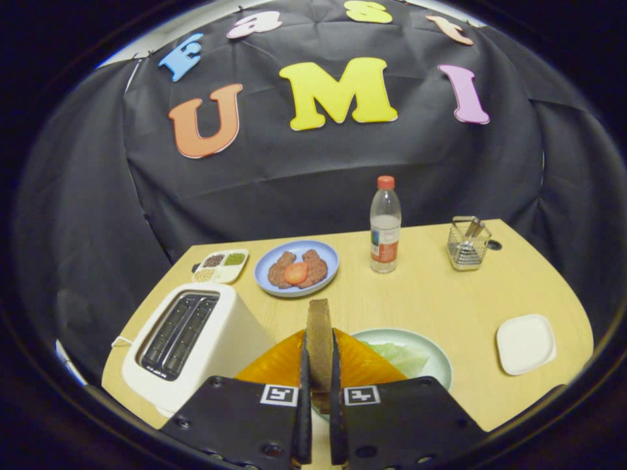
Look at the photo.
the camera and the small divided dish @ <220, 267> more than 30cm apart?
yes
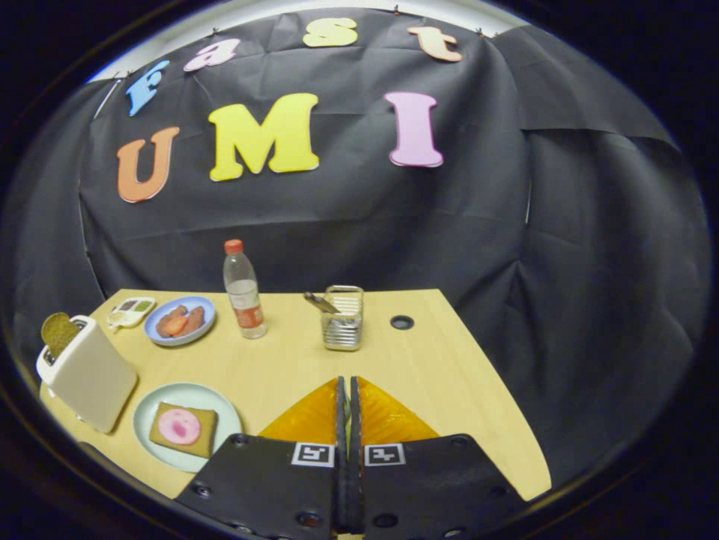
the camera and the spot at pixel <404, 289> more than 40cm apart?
yes
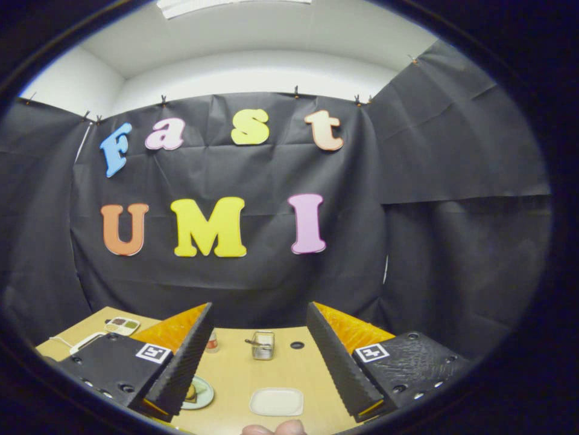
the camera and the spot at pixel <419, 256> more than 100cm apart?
no
